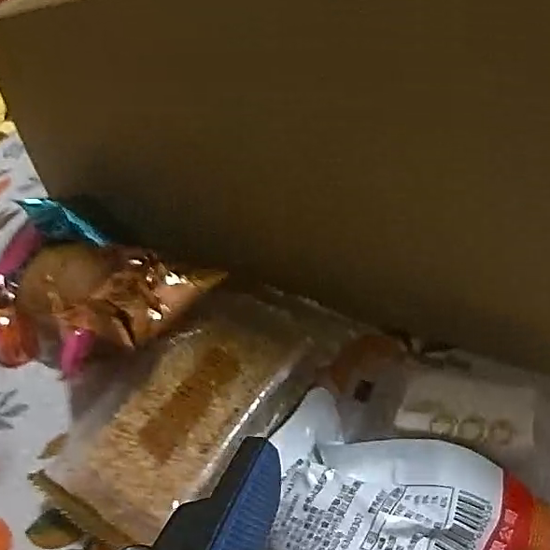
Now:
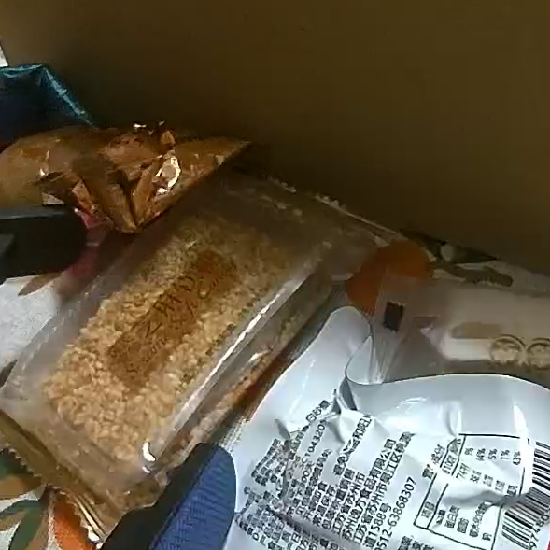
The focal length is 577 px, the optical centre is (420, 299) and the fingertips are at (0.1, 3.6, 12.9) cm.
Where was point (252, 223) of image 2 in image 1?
[250, 324]
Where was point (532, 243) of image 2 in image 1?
[484, 333]
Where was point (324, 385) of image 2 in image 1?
[300, 447]
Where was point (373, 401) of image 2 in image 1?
[335, 457]
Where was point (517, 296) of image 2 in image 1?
[464, 379]
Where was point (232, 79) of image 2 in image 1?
[228, 202]
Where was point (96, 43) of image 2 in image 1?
[112, 162]
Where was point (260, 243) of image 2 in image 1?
[258, 339]
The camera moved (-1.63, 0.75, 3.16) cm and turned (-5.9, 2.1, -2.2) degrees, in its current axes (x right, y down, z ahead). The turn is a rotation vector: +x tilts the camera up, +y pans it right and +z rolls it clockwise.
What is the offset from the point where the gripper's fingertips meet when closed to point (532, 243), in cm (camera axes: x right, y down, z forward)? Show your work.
Same point in image 1: (484, 333)
Lens distortion: small
Corrected for the turn = (484, 333) rotated by (5.9, -2.1, 2.2) degrees = (462, 276)
Disparity in x = 462 − 532 = -70 px
Pixels from centre = 462 − 420 = 42 px
Depth = (focal length × move right − pixels from centre × move ahead) ÷ disparity = (577 × (-1.63) − 42 × 3.16) ÷ (-70) = (-940.51 − 132.72) ÷ (-70) = -1073.23 ÷ (-70) = 15.3 cm
Right of the camera = (x − centre x) × depth ÷ focal length = (532 − 420) × 15.3 ÷ 577 = 3.0 cm
Down from the camera = (y − centre y) × depth ÷ focal length = (243 − 299) × 15.3 ÷ 577 = -1.5 cm
Offset = (right, down, depth) − fingertips = (3.0, -1.5, 15.3) − (0.1, 3.6, 12.9) = (2.9, -5.1, 2.4) cm
Is that point where the fingertips would close? no
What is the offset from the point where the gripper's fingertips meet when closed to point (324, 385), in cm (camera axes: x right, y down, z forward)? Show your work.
Same point in image 1: (300, 447)
Lens distortion: too large to triangulate
Depth by eye ≈ 11.9 cm
Right of the camera = (x − centre x) × depth ÷ focal length = (324 − 420) × 11.9 ÷ 577 = -2.0 cm
Down from the camera = (y − centre y) × depth ÷ focal length = (385 − 299) × 11.9 ÷ 577 = 1.8 cm
Offset = (right, down, depth) − fingertips = (-2.0, 1.8, 11.9) − (0.1, 3.6, 12.9) = (-2.1, -1.8, -1.0) cm
Is that point where the fingertips would close? no
